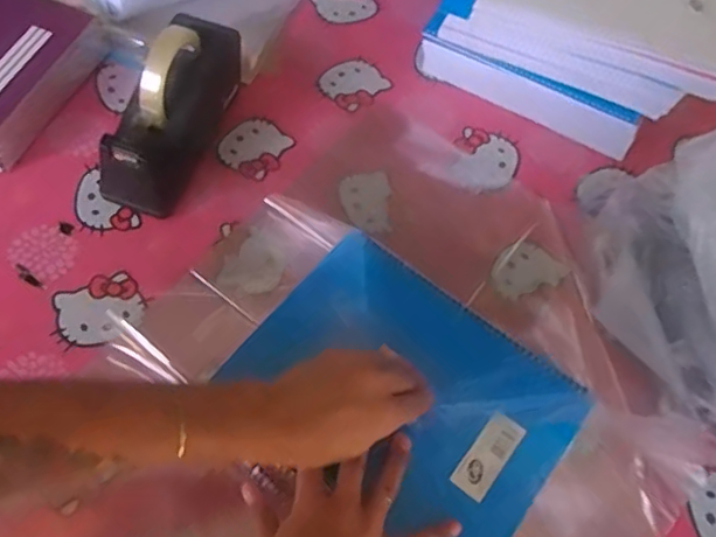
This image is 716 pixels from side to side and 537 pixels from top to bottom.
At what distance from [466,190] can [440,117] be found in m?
0.11

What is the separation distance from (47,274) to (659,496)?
0.59 m

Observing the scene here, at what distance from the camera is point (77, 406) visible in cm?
39.3

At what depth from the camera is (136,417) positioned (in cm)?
40.5

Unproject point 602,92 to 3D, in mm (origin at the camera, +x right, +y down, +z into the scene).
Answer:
(258, -190, 761)

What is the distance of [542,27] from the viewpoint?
72.8 centimetres

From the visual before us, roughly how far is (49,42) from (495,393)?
0.58m

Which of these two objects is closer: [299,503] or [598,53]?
[299,503]

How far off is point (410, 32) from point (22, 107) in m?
0.49

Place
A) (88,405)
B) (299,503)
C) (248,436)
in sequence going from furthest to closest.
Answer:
(299,503)
(248,436)
(88,405)

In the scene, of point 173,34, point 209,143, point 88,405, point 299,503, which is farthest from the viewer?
point 209,143

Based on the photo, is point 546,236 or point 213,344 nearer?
point 213,344

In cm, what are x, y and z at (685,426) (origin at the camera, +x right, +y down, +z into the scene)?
(28.7, 14.1, 64.9)

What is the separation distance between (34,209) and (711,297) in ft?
2.04

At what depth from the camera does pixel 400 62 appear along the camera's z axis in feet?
2.81

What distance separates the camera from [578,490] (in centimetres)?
60.9

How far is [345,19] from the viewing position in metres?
0.88

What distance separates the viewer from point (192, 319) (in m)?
0.64

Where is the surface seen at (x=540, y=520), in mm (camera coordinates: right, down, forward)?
(149, 212, 596)

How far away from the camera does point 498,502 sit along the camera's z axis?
0.53 m

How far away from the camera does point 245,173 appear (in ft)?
2.36

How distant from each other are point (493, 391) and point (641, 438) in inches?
6.47

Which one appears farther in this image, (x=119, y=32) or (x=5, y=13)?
(x=119, y=32)
